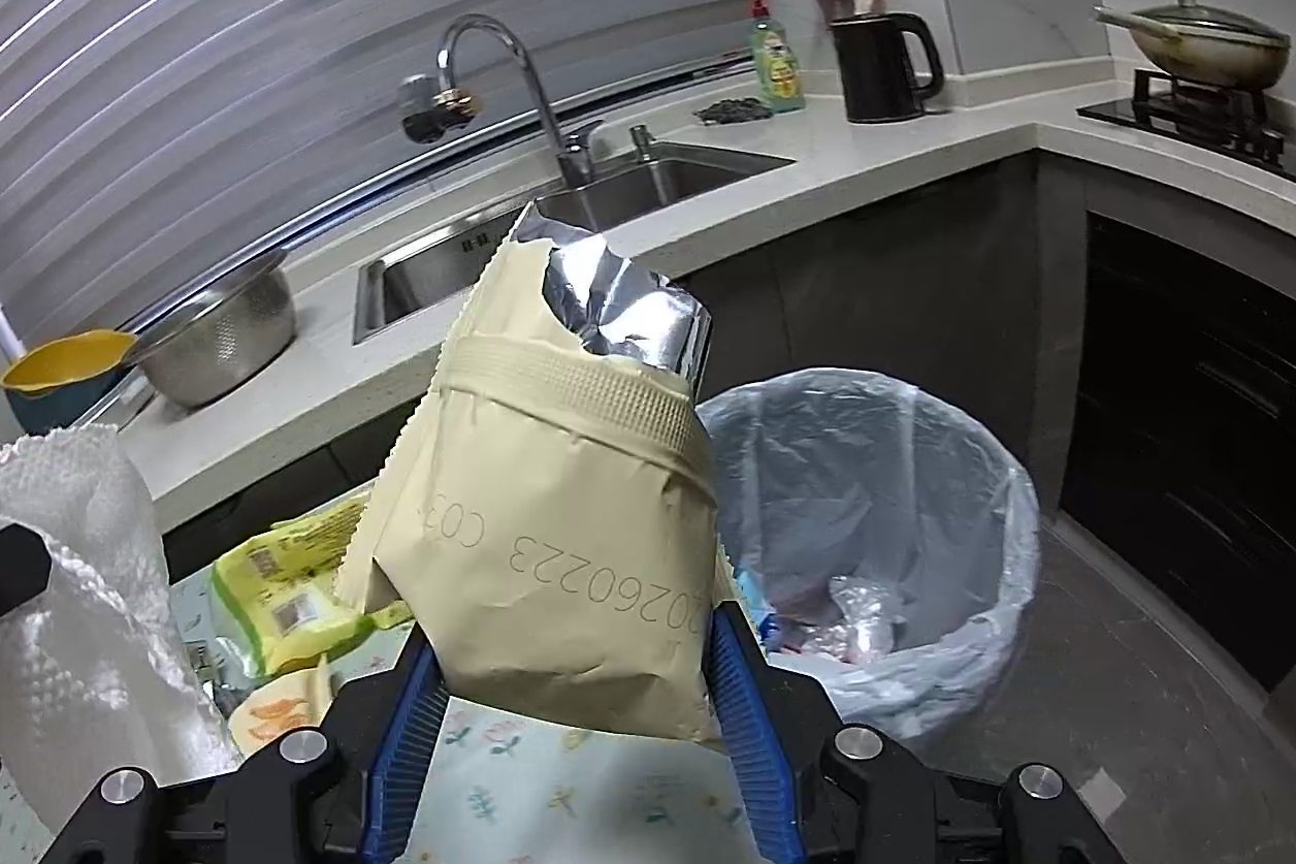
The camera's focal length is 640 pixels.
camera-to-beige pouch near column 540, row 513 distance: 10cm
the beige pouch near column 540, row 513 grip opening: 6cm
